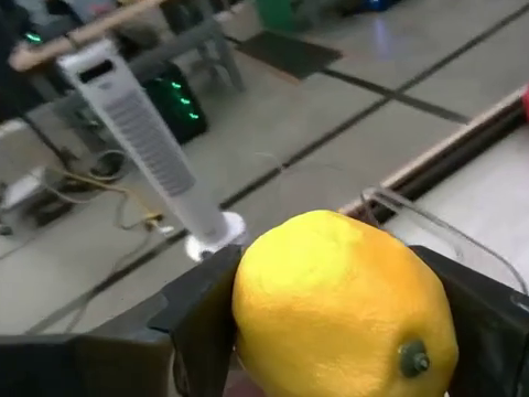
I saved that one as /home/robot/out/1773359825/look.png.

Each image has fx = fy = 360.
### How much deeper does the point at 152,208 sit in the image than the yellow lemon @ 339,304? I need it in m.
2.17

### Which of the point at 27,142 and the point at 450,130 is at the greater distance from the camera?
point at 27,142

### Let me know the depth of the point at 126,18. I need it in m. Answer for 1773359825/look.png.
2.34

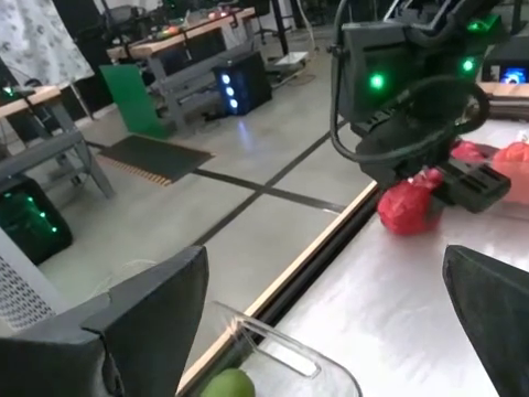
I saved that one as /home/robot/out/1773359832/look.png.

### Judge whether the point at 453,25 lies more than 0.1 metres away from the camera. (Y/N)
Y

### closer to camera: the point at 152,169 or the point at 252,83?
point at 152,169

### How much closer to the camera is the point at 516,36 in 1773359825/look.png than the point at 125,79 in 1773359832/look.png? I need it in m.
1.42

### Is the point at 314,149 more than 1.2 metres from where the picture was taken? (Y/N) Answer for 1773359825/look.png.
Y

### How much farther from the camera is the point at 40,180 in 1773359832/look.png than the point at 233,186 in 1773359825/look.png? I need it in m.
1.19

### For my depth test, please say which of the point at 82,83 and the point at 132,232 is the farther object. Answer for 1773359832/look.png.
point at 82,83

